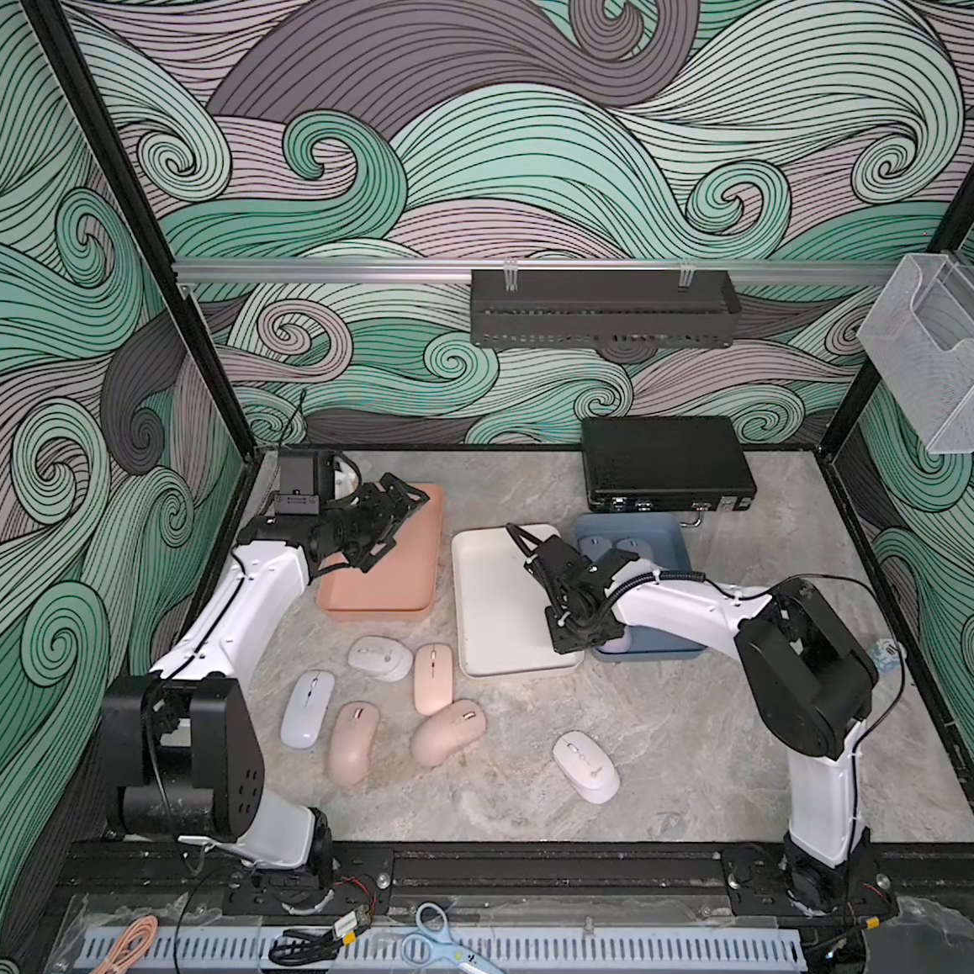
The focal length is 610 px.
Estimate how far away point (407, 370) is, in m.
1.158
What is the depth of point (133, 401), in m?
0.913
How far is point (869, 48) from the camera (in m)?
0.752
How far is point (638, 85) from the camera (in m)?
0.798
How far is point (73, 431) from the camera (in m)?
0.792
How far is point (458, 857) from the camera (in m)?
0.779
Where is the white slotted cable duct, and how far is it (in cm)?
(174, 948), 70.1 cm
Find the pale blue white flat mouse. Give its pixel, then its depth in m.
(304, 720), 0.873 m
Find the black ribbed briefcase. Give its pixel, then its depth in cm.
(626, 471), 111.5 cm
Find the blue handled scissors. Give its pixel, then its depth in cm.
(434, 942), 70.5 cm
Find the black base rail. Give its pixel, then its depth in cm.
(727, 881), 74.9 cm
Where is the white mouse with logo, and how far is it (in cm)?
(595, 775), 80.8 cm
